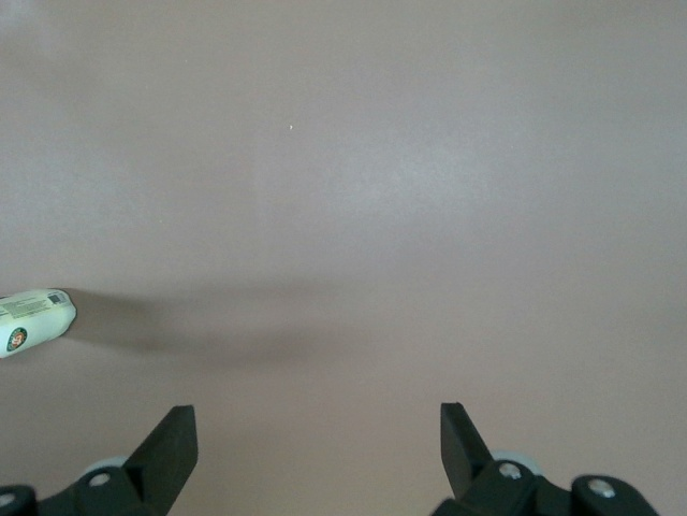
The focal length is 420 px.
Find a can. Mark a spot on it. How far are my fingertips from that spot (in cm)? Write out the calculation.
Where the fingertips would meet: at (318, 411), depth ~ 16.4 cm
Can: at (33, 321), depth ~ 51.2 cm
Ahead = object depth - fingertip depth = 51.2 - 16.4 = 34.8 cm
Right of the fingertips ~ -37.8 cm
Down from the fingertips ~ 1.8 cm
Straight-line distance = sqrt(ahead**2 + right**2 + down**2) = sqrt(34.8**2 + (-37.8)**2 + 1.8**2) = 51.4 cm
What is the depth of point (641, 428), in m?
0.626
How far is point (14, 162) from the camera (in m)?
0.586
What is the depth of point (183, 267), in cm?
60.0
